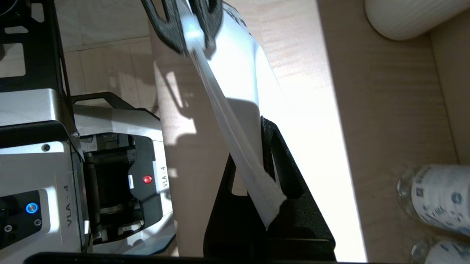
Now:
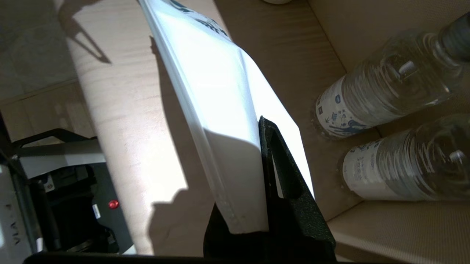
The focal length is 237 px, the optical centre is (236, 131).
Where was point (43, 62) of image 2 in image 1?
[104, 16]
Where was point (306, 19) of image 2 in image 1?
[422, 64]
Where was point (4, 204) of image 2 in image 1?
[62, 186]
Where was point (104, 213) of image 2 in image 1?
[137, 186]
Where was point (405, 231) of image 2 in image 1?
out of view
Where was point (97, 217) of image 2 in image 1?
[131, 187]
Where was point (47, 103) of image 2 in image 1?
[101, 59]
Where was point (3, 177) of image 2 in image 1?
[63, 157]
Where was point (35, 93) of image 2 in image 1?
[92, 46]
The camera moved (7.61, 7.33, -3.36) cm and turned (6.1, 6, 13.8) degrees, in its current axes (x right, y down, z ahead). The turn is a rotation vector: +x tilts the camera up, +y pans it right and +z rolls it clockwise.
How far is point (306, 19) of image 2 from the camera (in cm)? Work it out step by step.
Match in image 1: (422, 64)
Lens distortion: small
Corrected for the turn = (422, 64) rotated by (-6.1, -6, -13.8) degrees = (364, 59)
Parallax in x = 364 - 306 = 58 px
Pixels from centre = 364 - 236 = 128 px
Depth = (focal length * move right - pixels from centre * move ahead) / parallax = (237 * 7.61 - 128 * (-3.36)) / 58 = (1803.57 - (-430.08)) / 58 = 2233.65 / 58 = 38.5 cm
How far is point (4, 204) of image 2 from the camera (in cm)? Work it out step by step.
Match in image 1: (62, 186)
Lens distortion: small
Corrected for the turn = (62, 186) rotated by (-6.1, -6, -13.8) degrees = (36, 269)
Parallax in y = 269 - 204 = 65 px
Pixels from centre = 269 - 131 = 138 px
Depth = (focal length * move down - pixels from centre * move ahead) / parallax = (237 * 7.33 - 138 * (-3.36)) / 65 = (1737.21 - (-463.68)) / 65 = 2200.89 / 65 = 33.9 cm
